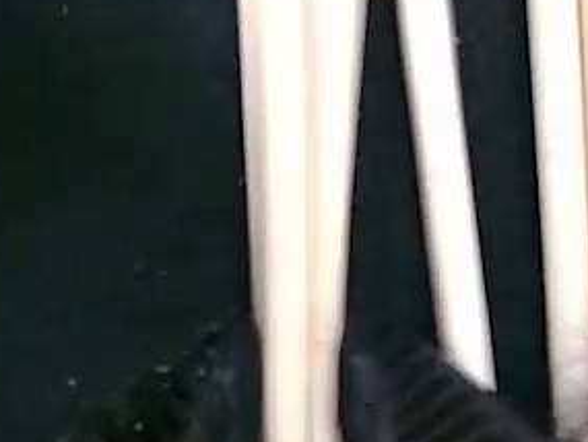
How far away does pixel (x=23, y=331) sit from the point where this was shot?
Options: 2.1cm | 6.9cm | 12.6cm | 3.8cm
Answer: 12.6cm
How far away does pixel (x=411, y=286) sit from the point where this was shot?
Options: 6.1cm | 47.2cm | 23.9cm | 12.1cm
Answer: 12.1cm
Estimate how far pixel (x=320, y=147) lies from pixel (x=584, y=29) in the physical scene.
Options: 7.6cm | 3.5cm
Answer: 3.5cm
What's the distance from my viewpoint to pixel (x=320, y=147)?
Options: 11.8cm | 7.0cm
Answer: 11.8cm
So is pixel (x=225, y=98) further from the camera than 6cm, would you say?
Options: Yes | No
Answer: Yes
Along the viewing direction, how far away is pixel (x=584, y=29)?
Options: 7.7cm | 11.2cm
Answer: 11.2cm
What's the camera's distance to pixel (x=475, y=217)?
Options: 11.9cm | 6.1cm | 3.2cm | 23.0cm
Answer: 11.9cm
